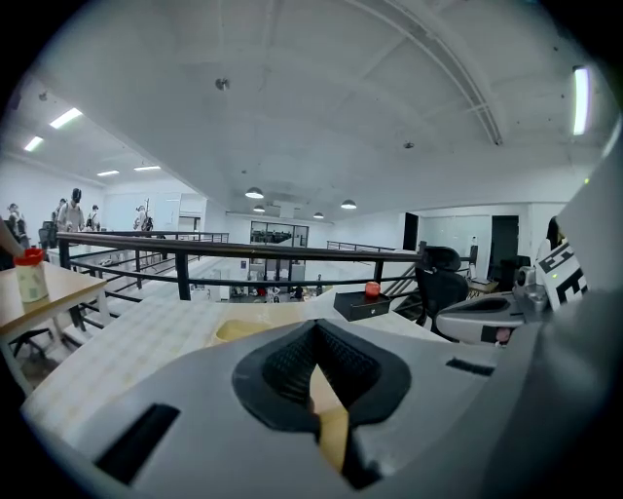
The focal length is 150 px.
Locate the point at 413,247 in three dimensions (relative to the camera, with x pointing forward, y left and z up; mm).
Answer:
(4688, -3563, 18)

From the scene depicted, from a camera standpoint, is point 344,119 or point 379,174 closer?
point 344,119

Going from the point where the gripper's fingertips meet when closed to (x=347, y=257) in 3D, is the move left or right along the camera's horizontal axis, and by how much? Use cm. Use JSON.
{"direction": "right", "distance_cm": 23.0}

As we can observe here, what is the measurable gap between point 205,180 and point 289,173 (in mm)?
2596

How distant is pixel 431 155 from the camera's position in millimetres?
2908

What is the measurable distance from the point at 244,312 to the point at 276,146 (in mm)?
4053

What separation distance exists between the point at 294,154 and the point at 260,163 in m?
1.082

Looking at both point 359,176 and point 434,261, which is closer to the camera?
point 434,261

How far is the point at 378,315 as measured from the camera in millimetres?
628

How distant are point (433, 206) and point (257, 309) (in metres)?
4.553

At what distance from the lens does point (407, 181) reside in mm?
3746

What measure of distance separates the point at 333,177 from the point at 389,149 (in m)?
2.099

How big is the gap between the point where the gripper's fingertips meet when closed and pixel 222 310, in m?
0.615

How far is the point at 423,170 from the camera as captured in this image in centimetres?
322.7

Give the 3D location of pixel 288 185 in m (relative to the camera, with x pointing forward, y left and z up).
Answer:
(5.348, 0.949, 2.370)

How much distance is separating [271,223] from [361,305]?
6513mm

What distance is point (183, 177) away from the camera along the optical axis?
2.415 m

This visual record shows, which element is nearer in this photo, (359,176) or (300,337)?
(300,337)

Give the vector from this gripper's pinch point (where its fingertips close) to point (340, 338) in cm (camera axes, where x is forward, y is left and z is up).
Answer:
(-3.1, -0.8, -0.1)

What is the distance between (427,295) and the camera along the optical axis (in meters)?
0.936

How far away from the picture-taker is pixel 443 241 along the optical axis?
4.163 meters

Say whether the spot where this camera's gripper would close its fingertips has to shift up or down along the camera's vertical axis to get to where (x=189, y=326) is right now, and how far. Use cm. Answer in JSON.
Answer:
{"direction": "down", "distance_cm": 21.8}

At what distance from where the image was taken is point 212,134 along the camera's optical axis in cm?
240.0

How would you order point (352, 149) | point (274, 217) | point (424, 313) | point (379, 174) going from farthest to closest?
point (274, 217), point (379, 174), point (352, 149), point (424, 313)

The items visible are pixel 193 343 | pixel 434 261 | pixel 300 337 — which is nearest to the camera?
pixel 300 337

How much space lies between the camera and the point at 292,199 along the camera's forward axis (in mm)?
6234

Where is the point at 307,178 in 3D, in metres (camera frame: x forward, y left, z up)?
(4.950, 0.225, 2.444)
